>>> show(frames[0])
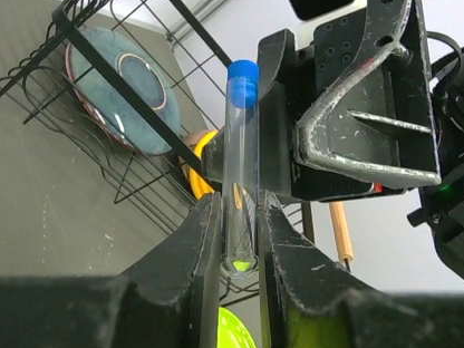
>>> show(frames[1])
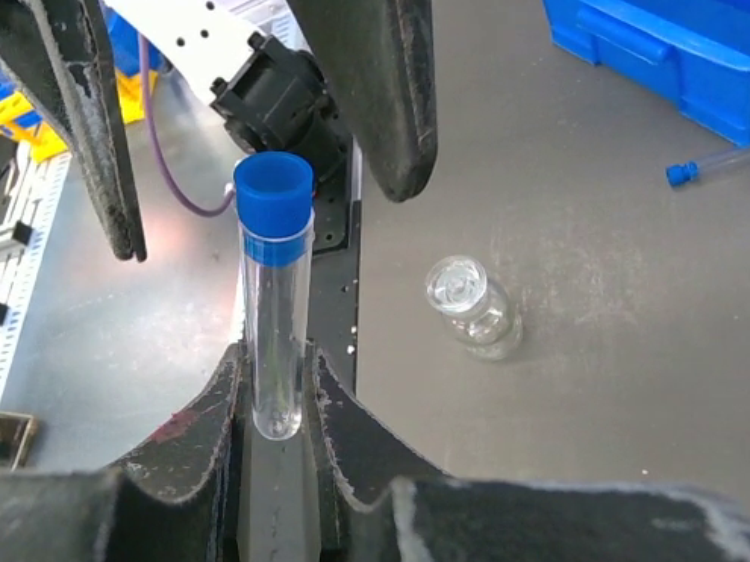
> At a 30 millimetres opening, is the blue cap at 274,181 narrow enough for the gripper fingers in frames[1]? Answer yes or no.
yes
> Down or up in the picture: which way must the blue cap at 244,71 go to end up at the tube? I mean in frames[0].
down
